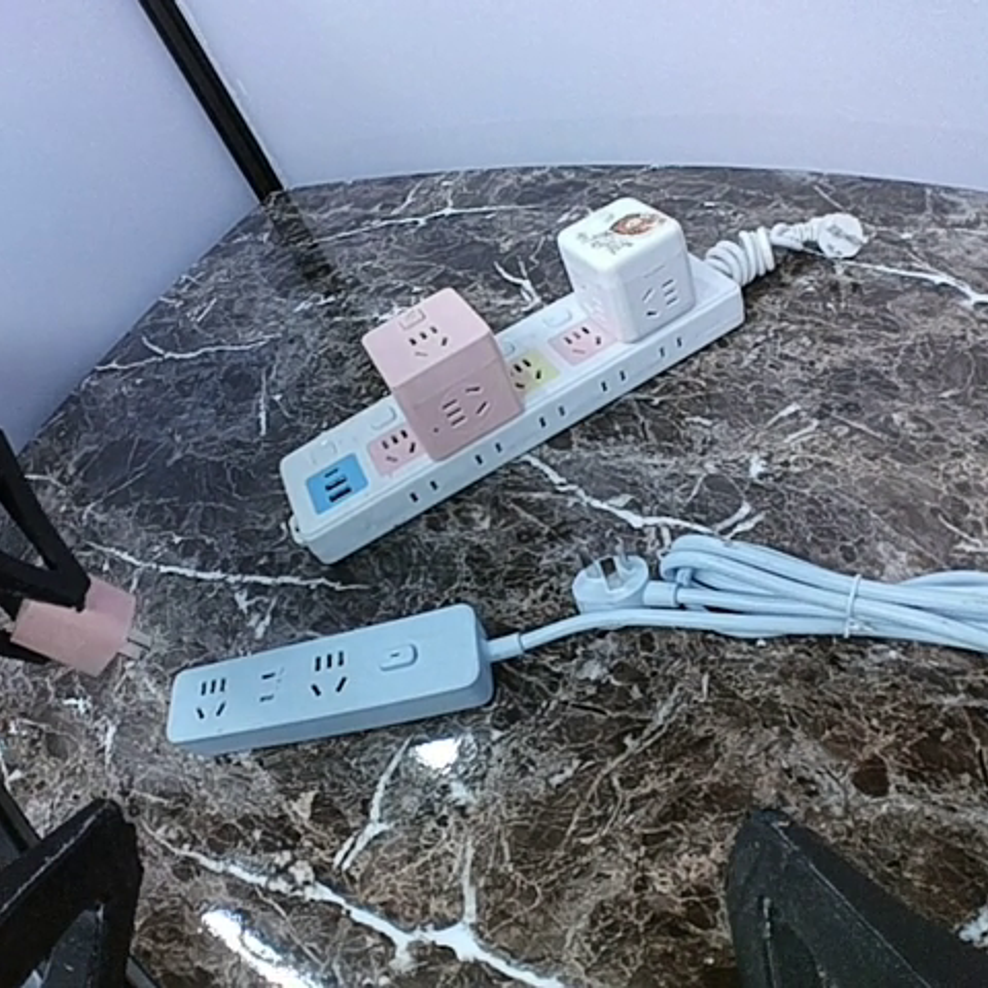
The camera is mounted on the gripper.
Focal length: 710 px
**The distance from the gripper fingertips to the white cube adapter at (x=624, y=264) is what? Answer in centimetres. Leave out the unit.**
32.2

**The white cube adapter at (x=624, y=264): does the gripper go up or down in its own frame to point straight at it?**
up

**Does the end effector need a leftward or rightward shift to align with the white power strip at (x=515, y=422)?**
right

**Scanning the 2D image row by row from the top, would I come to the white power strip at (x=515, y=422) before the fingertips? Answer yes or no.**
yes

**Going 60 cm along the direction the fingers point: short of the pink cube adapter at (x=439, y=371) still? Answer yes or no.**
no

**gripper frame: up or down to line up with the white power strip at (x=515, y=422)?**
down

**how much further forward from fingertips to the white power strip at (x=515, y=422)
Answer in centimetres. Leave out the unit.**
30.5

